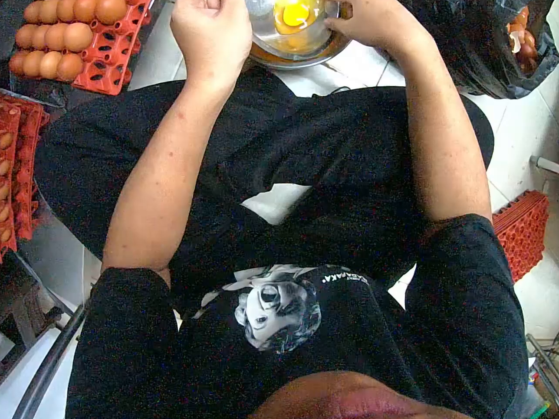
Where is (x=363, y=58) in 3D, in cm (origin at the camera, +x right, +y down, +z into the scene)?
(23.1, -40.8, 62.0)

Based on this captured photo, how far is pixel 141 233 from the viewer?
0.895ft

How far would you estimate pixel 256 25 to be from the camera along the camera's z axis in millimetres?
329

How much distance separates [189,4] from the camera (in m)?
0.19

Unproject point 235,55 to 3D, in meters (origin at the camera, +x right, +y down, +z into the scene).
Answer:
(-0.042, -0.150, 0.227)

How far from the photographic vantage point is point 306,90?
1.619 feet

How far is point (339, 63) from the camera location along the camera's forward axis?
1.925ft

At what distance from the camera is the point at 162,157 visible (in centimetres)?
25.4

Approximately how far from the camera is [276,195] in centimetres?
61.0

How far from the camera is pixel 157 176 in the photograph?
0.852ft

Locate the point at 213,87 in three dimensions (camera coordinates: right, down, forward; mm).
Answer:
(-64, -118, 236)

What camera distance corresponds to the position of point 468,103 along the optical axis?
332mm

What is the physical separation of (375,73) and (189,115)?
50.5 centimetres
